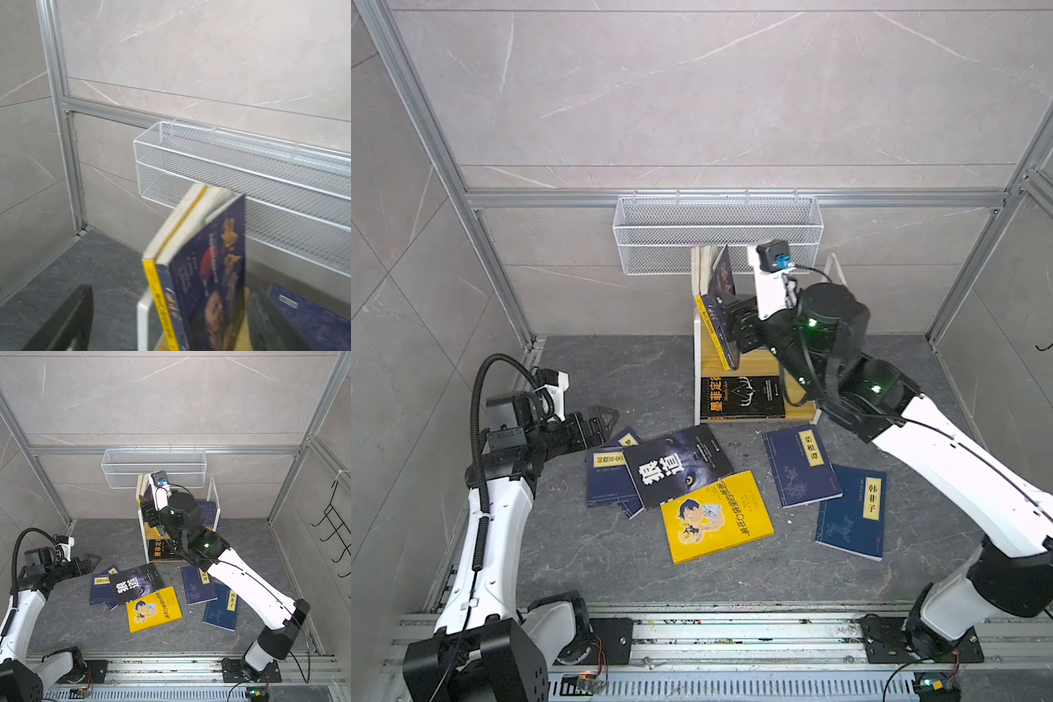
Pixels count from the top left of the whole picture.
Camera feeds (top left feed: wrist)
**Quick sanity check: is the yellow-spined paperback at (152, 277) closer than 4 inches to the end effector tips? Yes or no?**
no

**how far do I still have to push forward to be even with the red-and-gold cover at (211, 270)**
131 millimetres

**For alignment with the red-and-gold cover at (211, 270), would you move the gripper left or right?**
right

